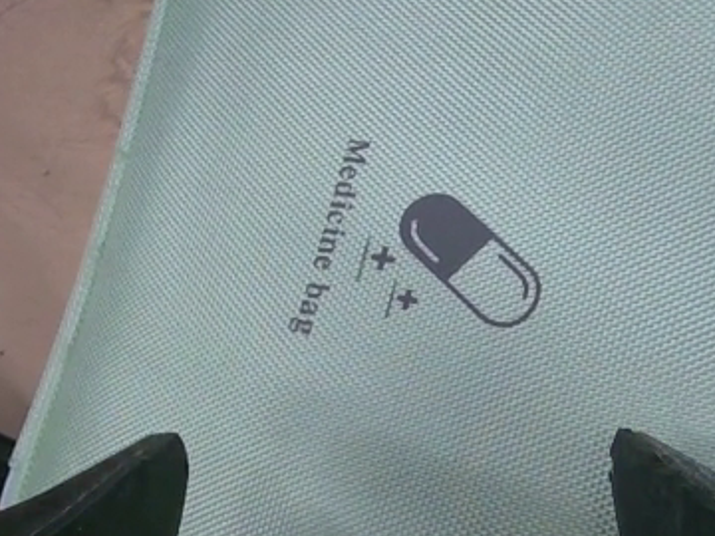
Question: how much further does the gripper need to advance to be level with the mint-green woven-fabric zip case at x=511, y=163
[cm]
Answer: ~7 cm

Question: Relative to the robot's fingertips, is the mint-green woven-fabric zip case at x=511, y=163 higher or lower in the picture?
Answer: higher

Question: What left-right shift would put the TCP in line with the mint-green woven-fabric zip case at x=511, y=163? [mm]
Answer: right by 27 mm

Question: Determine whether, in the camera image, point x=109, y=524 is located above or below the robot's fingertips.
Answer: below

